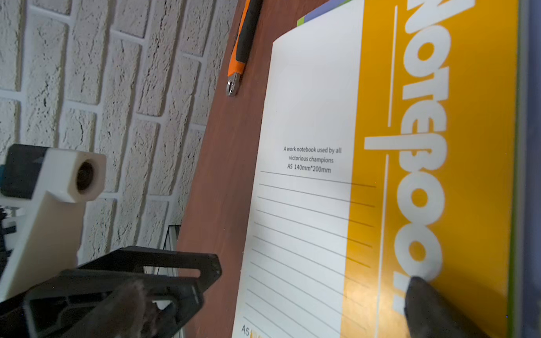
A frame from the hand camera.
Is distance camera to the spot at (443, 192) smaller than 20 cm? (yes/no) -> yes
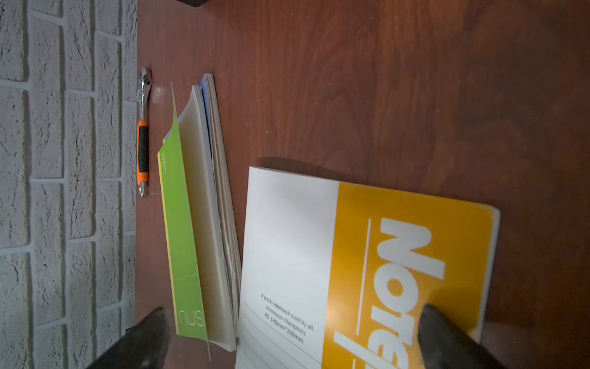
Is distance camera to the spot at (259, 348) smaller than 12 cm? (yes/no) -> no
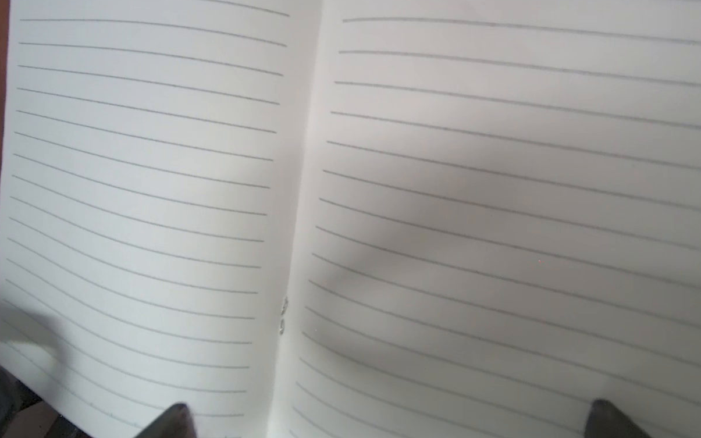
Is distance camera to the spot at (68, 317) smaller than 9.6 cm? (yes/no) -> no
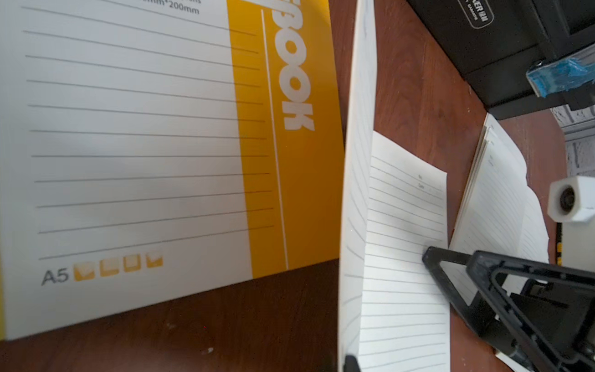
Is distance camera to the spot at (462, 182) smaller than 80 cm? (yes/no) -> yes
